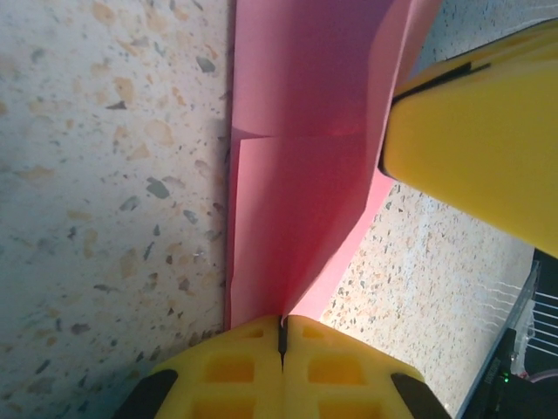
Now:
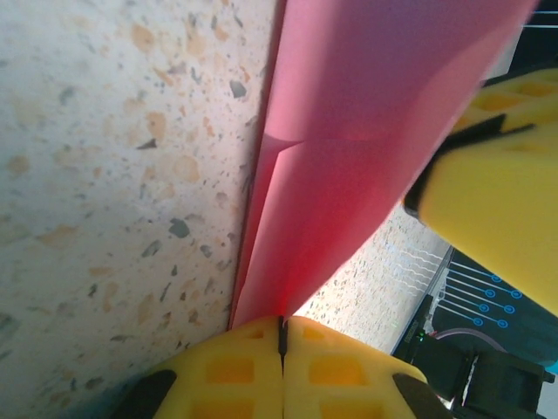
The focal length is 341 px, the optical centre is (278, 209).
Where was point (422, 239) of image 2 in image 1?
[482, 256]
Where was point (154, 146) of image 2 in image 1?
[124, 107]
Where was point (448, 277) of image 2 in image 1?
[535, 310]
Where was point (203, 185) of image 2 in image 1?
[179, 150]
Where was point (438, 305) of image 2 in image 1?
[529, 344]
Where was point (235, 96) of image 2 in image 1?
[204, 71]
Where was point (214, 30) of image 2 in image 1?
[173, 11]
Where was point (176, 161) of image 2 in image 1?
[147, 123]
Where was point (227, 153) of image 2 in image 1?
[202, 123]
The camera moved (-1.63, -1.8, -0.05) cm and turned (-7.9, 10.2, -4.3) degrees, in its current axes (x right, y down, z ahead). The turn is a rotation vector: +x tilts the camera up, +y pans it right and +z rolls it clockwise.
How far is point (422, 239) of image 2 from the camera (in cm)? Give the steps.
Same point in image 1: (482, 256)
Lens distortion: small
Without the rotation = (482, 256) rotated by (7.9, -10.2, 4.3) degrees = (403, 218)
Parallax in y = 218 − 239 = -21 px
Pixels from centre = 218 − 209 = 9 px
Depth = (focal length × move down − pixels from centre × move ahead) ÷ parallax = (341 × (-1.8) − 9 × (-0.05)) ÷ (-21) = (-613.8 − (-0.45)) ÷ (-21) = -613.35 ÷ (-21) = 29.2 cm
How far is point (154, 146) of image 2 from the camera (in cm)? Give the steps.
Same point in image 1: (124, 107)
Lens distortion: small
Without the rotation = (124, 107) rotated by (7.9, -10.2, 4.3) degrees = (43, 23)
Parallax in y = 23 − 146 = -123 px
Pixels from centre = 23 − 209 = -186 px
Depth = (focal length × move down − pixels from centre × move ahead) ÷ parallax = (341 × (-1.8) − (-186) × (-0.05)) ÷ (-123) = (-613.8 − 9.3) ÷ (-123) = -623.1 ÷ (-123) = 5.1 cm
